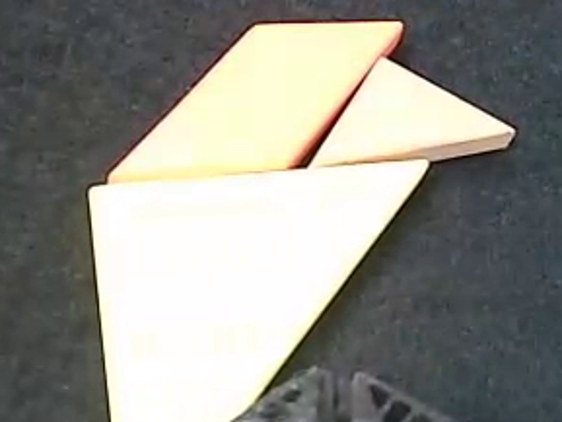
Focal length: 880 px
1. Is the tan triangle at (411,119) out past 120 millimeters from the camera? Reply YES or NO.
YES
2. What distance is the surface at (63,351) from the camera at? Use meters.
0.167 meters from the camera.
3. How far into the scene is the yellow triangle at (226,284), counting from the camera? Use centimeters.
Somewhere near 17.3 centimeters.
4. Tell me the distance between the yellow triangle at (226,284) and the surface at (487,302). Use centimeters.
They're about 5.4 centimeters apart.
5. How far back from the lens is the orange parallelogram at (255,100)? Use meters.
Looks like 0.190 meters.
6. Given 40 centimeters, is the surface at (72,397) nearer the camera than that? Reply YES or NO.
YES
